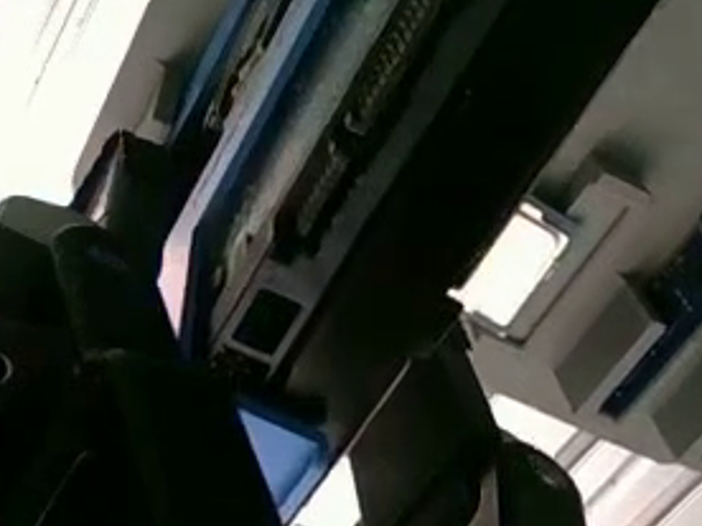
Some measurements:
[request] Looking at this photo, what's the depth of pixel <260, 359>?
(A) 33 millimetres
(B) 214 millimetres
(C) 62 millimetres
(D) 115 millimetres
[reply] D
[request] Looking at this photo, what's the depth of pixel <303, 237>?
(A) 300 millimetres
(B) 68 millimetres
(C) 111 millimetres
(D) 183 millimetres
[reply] C
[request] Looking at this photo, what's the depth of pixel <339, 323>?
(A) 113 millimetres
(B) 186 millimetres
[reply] A
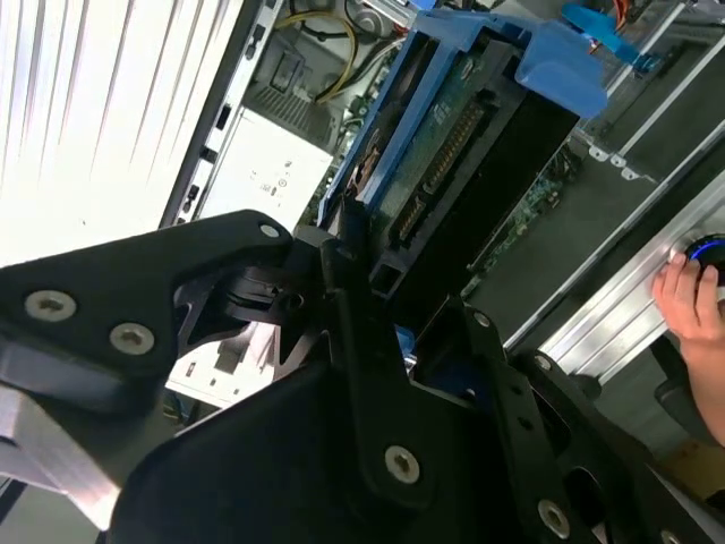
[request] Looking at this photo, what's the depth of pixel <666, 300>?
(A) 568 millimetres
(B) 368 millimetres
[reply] A
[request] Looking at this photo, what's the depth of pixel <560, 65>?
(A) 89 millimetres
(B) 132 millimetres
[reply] A
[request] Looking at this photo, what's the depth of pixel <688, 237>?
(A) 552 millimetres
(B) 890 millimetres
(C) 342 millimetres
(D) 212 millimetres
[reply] A
